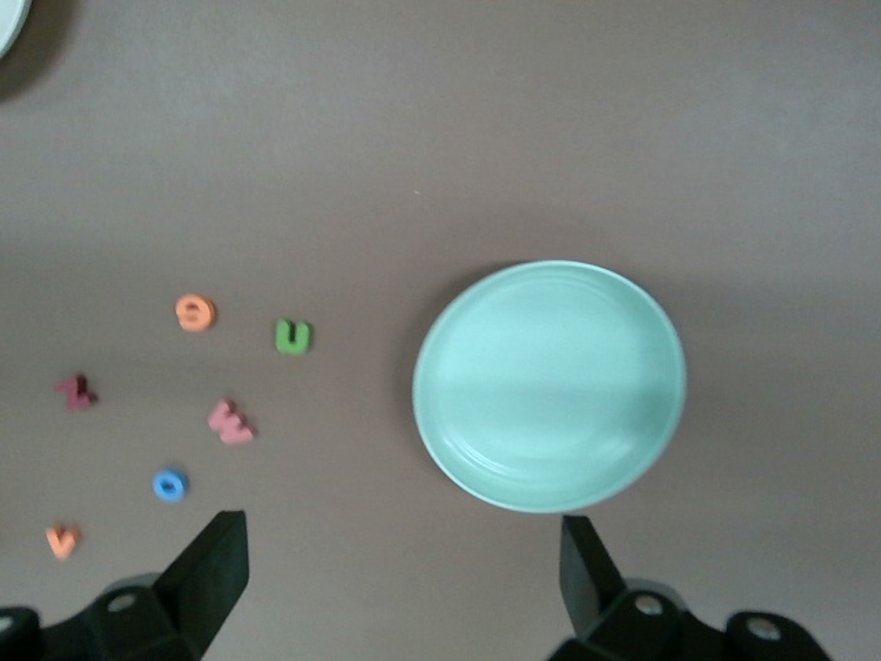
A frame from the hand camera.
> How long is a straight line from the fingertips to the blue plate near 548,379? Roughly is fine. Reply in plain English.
From the fingertips, the distance to the blue plate near 548,379 comes to 26 cm.
